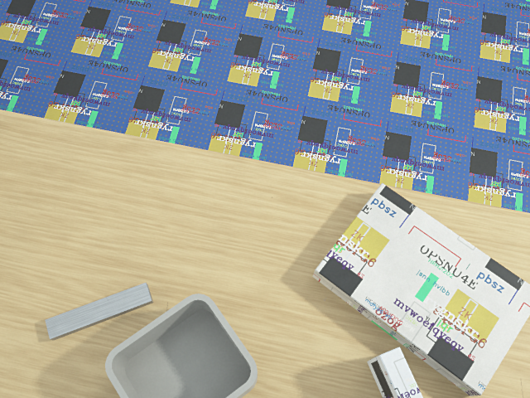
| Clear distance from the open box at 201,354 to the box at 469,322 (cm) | 8.6 centimetres |
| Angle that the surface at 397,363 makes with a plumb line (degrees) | 90 degrees |
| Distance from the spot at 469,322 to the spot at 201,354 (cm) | 22.4 centimetres |
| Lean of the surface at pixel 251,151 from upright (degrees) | 90 degrees |
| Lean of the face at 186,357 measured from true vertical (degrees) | 90 degrees |
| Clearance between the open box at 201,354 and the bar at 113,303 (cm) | 2.5 centimetres |
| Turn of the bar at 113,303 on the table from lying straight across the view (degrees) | 21 degrees |
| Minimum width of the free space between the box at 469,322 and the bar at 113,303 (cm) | 14.2 centimetres |
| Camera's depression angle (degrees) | 69 degrees |
